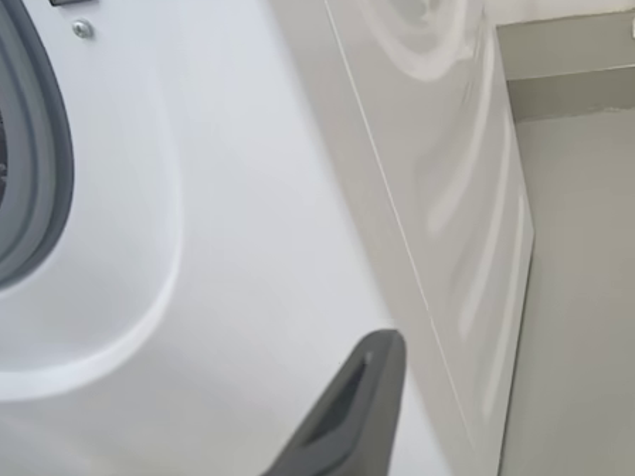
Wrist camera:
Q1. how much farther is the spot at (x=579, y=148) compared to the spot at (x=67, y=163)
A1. roughly 54.0 cm

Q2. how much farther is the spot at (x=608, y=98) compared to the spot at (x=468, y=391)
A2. roughly 47.2 cm

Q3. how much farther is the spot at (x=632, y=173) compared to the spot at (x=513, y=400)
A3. roughly 22.2 cm

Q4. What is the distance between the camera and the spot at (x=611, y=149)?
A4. roughly 90.9 cm

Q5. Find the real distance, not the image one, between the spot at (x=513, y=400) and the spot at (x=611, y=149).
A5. roughly 45.5 cm

